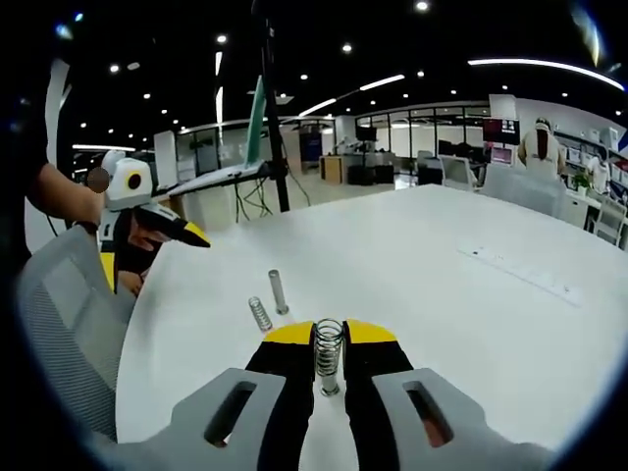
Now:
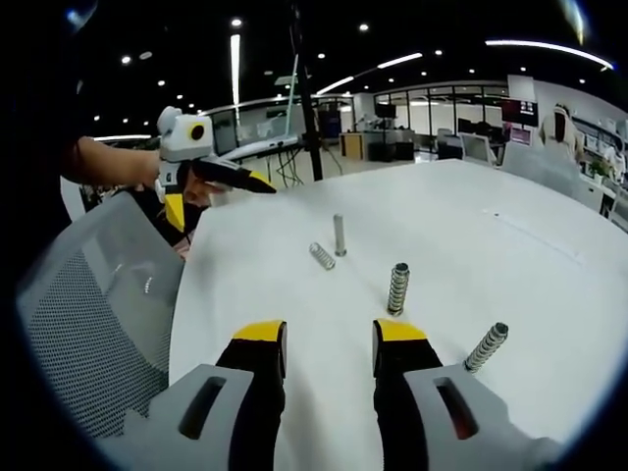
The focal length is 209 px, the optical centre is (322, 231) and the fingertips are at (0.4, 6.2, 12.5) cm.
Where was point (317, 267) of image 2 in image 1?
[256, 324]
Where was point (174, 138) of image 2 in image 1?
[113, 186]
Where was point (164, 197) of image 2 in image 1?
[100, 254]
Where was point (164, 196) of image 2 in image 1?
[100, 253]
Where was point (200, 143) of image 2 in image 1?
[138, 192]
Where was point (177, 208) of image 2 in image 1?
[107, 268]
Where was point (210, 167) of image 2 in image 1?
[149, 215]
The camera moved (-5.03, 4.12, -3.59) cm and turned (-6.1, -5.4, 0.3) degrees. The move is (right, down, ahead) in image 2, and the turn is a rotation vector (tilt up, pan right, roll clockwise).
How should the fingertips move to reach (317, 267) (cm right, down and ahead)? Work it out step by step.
In image 1: (256, 324)
Lens distortion: too large to triangulate
Depth by eye ≈ 27.2 cm
Right of the camera = (x - centre x) × depth / focal length = (317 - 322) × 27.2 / 209 = -0.7 cm
Down from the camera = (y - centre y) × depth / focal length = (267 - 231) × 27.2 / 209 = 4.7 cm
Offset = (right, down, depth) - fingertips = (-0.7, 4.7, 27.2) - (0.4, 6.2, 12.5) = (-1.1, -1.5, 14.7) cm
Would the fingertips close on that exact spot? no
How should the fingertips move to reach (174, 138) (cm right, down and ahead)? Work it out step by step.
In image 1: (113, 186)
Lens distortion: too large to triangulate
Depth by eye ≈ 18.9 cm
Right of the camera ≈ -18.1 cm
Down from the camera ≈ -11.4 cm
Offset = (right, down, depth) - fingertips = (-18.1, -11.4, 18.9) - (0.4, 6.2, 12.5) = (-18.5, -17.6, 6.4) cm
Would the fingertips close on that exact spot? no
